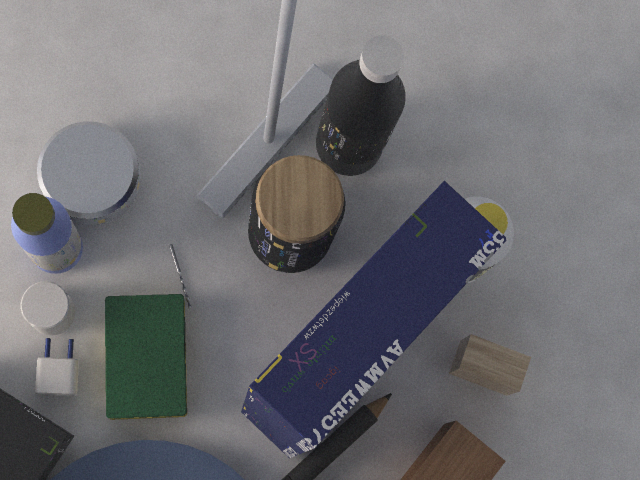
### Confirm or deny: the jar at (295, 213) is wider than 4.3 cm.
yes

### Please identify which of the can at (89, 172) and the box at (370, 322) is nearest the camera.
the box

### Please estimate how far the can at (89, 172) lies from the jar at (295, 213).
20.3 cm

